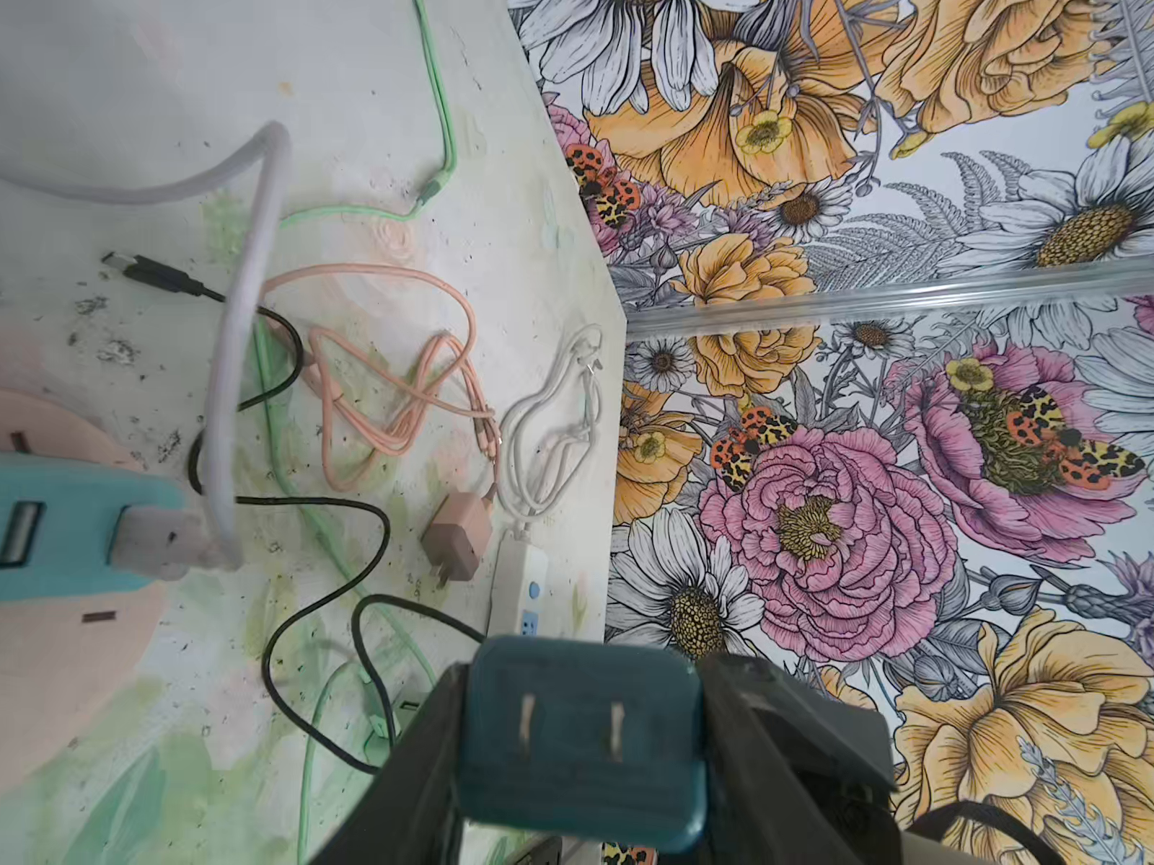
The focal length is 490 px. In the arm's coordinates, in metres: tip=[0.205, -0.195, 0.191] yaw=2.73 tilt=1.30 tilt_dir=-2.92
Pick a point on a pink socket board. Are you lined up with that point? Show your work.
Pink socket board: pixel (19, 675)
Going straight down, the gripper lands at: (81, 630)
Offset right in the picture ≈ -0.012 m
Offset up in the picture ≈ -0.008 m
Picture right, in the arm's axes = (cos(yaw), sin(yaw)) = (cos(2.73), sin(2.73)) = (-0.916, 0.400)
Picture up, in the arm's axes = (-sin(yaw), cos(yaw)) = (-0.400, -0.916)
Move = offset right · picture right + offset up · picture up = -0.012 · (-0.916, 0.400) + (-0.008) · (-0.400, -0.916) = (0.014, 0.003) m
Goal = tip + move = (0.205, -0.195) + (0.014, 0.003) = (0.219, -0.192) m
Length of the move = √(0.014² + 0.003²) = 0.014 m
Lined up (within 0.02 m)? 0.014 < 0.02, so yes
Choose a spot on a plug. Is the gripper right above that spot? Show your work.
Plug: pixel (583, 741)
Going straight down, the gripper lands at: (81, 630)
Offset right in the picture ≈ -0.017 m, ignoring height (the point only appears right of the landing spot because of the viewpoint)
Offset up in the picture ≈ 0.000 m
Picture right, in the arm's axes = (cos(yaw), sin(yaw)) = (cos(2.73), sin(2.73)) = (-0.916, 0.400)
Picture up, in the arm's axes = (-sin(yaw), cos(yaw)) = (-0.400, -0.916)
Move = offset right · picture right + offset up · picture up = -0.017 · (-0.916, 0.400) + 0.000 · (-0.400, -0.916) = (0.016, -0.007) m
Goal = tip + move = (0.205, -0.195) + (0.016, -0.007) = (0.221, -0.202) m
Length of the move = √(0.016² + (-0.007)²) = 0.017 m
Lined up (within 0.02 m)? 0.017 < 0.02, so yes
